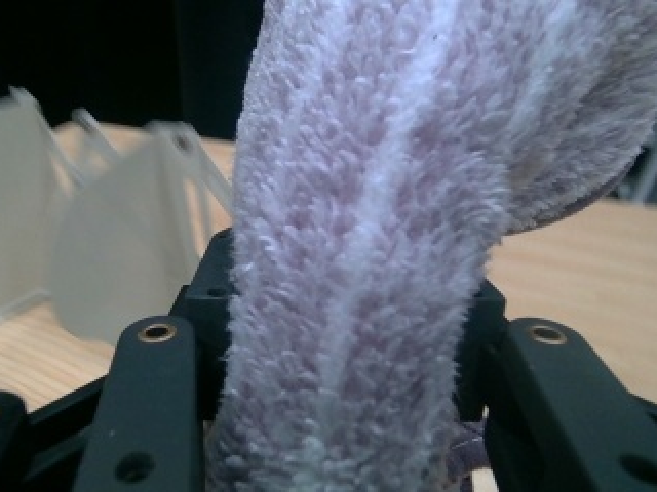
[request] Compute the depth of point (345, 458) in camera coordinates. Roughly is fine.
[reply] 7cm
[request] What distance separates point (91, 29) from the camera? Roughly is fine.
[reply] 121cm
[request] Depth ordering question: point (395, 431) in front of point (99, 44) relative to the camera?
[reply] yes
[request] For the log: distance between point (415, 468) and point (99, 44)? Roughly is fine.
[reply] 149cm
[request] From where this photo was taken, how far away is point (415, 468)? Roughly is fine.
[reply] 7cm
